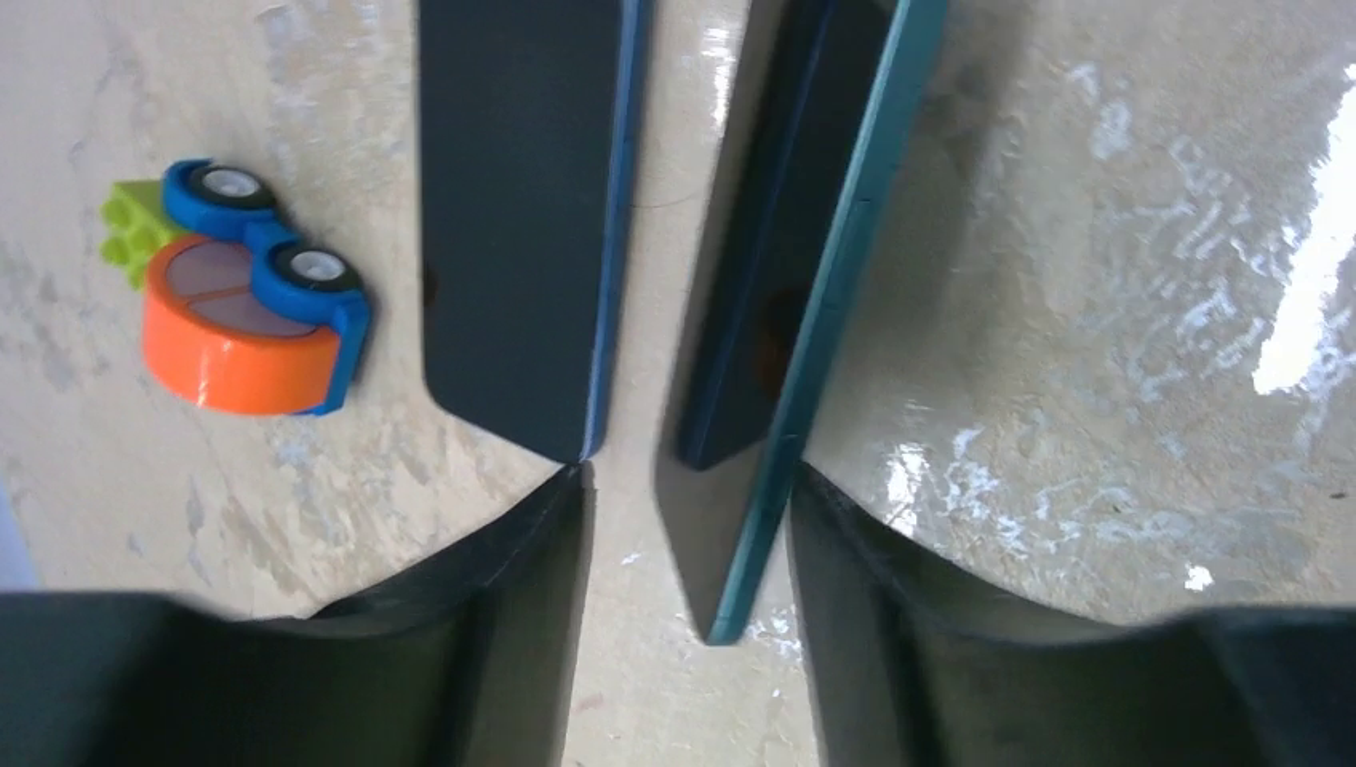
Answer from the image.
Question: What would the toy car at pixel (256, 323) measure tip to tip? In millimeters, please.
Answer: About 96 millimeters

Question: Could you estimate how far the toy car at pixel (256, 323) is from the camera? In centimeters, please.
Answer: About 21.5 centimeters

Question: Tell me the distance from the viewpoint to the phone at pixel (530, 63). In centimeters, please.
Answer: About 17.6 centimeters

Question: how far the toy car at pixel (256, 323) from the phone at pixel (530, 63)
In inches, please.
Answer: About 4.7 inches

